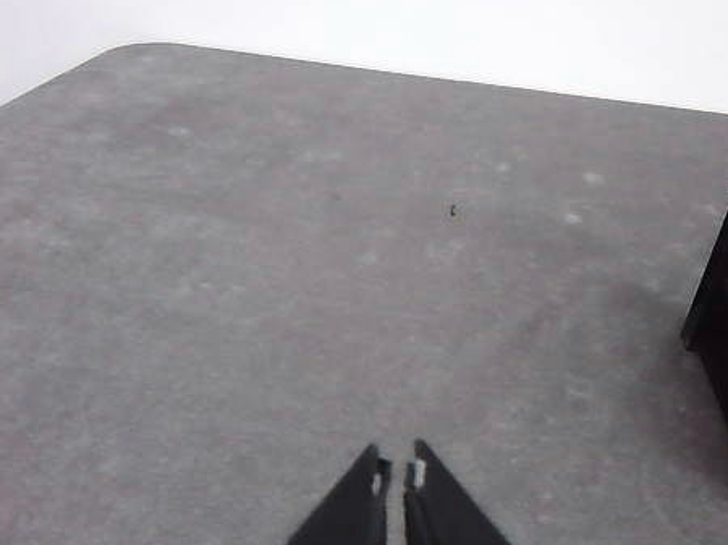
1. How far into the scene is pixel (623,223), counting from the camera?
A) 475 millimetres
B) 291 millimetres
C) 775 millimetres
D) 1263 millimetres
A
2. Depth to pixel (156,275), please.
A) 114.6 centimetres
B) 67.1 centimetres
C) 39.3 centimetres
C
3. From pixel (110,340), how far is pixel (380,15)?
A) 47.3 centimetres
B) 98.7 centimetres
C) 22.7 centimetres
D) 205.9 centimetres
A
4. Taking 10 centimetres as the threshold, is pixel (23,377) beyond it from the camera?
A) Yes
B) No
A
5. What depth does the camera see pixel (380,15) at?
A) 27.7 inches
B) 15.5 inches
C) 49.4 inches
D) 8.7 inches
A
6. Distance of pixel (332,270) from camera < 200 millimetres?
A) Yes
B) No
B
